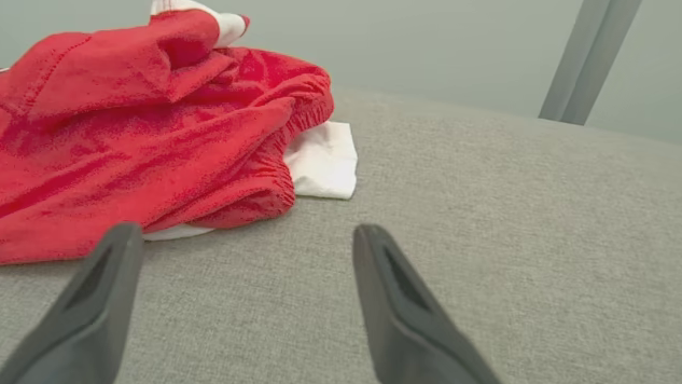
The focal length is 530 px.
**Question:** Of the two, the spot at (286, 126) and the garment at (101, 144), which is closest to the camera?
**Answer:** It looks like the garment at (101, 144) is nearer.

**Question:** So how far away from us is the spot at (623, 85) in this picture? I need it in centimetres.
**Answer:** I'd estimate 75.3 cm.

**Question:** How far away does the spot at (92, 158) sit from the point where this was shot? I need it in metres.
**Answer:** Depth: 0.224 m.

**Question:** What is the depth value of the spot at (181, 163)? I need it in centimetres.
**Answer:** The camera is 23.9 cm from the spot at (181, 163).

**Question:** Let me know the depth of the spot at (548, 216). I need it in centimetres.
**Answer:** Approximately 32.4 cm.

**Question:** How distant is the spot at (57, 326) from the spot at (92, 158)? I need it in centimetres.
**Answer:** My estimate is 16.8 cm.

